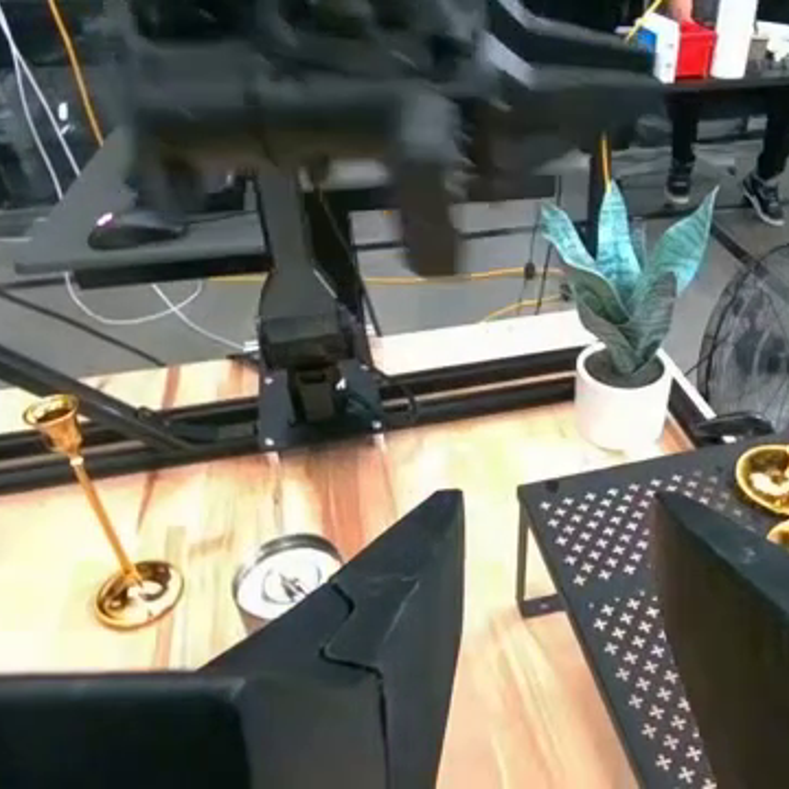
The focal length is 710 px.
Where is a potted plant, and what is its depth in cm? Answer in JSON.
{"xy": [627, 283], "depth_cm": 66.4}
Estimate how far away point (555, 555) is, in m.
0.442
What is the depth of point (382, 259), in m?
2.949
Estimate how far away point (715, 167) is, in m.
3.592
